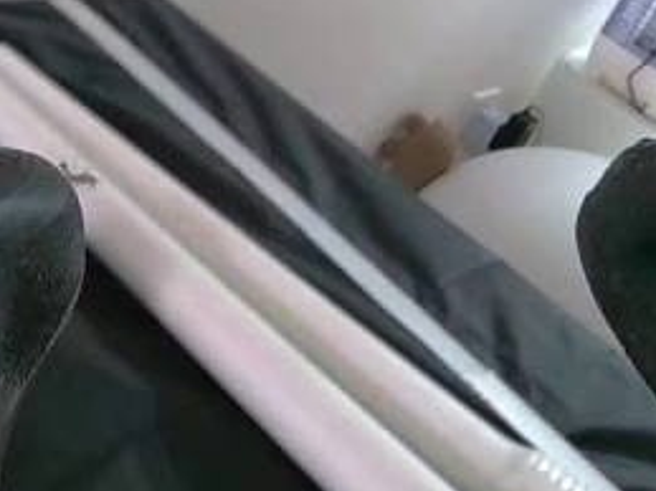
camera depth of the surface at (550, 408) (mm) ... 568
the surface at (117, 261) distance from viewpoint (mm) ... 464
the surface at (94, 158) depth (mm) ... 523
